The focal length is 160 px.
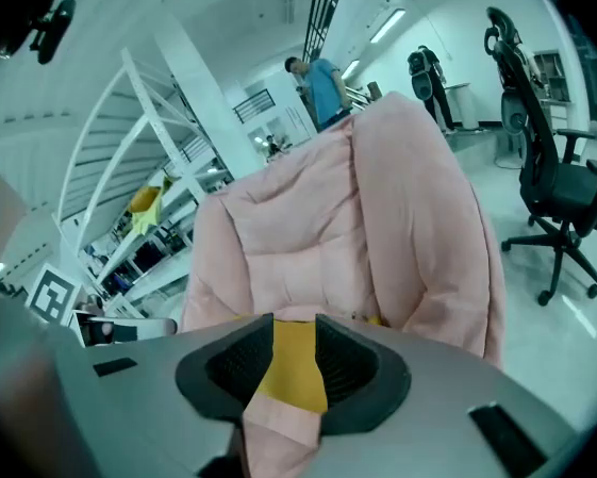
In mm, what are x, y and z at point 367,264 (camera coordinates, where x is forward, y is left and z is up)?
(278, -126, -46)

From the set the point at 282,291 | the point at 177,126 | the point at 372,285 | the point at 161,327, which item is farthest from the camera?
the point at 177,126

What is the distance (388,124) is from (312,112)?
3015 mm

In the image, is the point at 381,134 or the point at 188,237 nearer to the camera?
the point at 381,134

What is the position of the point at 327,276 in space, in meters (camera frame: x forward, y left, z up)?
(0.328, -0.060, -0.078)

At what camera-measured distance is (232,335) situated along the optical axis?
2.86 inches

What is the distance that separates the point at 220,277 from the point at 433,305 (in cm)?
45.6

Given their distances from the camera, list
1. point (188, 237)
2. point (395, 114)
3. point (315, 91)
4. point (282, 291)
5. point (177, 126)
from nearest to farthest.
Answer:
point (395, 114)
point (282, 291)
point (177, 126)
point (188, 237)
point (315, 91)

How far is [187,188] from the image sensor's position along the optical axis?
706mm

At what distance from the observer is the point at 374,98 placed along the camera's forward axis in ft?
7.513

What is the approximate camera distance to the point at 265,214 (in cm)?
36.3

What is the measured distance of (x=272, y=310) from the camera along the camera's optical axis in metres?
0.404

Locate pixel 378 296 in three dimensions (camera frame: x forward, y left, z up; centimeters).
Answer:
(25.5, -13.9, -9.9)

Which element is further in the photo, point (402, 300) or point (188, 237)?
point (188, 237)

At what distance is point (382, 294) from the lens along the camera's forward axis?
0.797ft

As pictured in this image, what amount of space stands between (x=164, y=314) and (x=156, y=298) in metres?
0.594

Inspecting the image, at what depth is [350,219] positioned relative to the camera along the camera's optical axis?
29.5cm

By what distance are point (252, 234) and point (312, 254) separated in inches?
6.30

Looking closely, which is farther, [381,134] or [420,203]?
[381,134]

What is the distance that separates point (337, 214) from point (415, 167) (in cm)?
16.0

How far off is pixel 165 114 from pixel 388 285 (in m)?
1.263

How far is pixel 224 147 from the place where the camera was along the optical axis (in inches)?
38.19

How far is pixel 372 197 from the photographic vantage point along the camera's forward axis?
0.785ft
